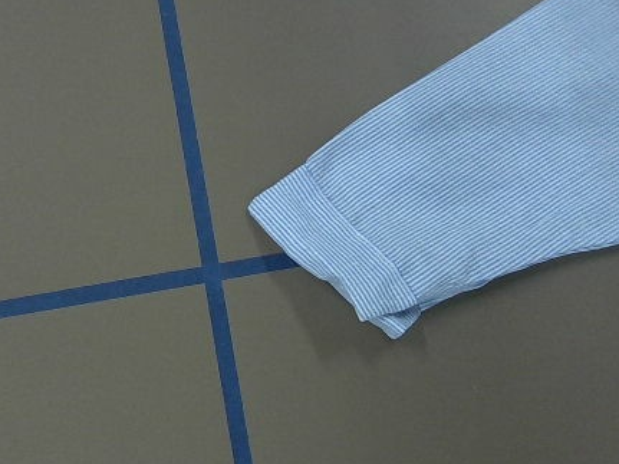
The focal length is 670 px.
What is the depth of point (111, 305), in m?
0.38
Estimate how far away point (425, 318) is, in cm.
39.0
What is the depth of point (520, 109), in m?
0.41
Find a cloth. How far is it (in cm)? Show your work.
Position in the image: (569, 137)
Edge pixels: (479, 43), (606, 246)
Size in the image = sqrt((606 - 479)^2 + (246 - 43)^2) = 239 px
True size ≈ 14.5 cm
Depth = focal length * true size / size in the image = 670 * 14.5 / 239 = 40.6 cm
